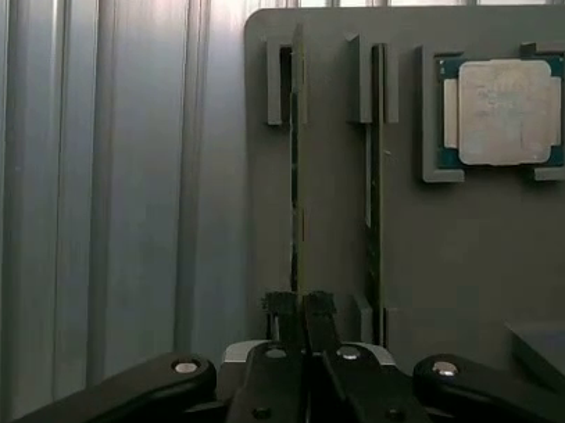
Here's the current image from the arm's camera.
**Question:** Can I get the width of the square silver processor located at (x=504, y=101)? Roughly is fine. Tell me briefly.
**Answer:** About 5 centimetres across.

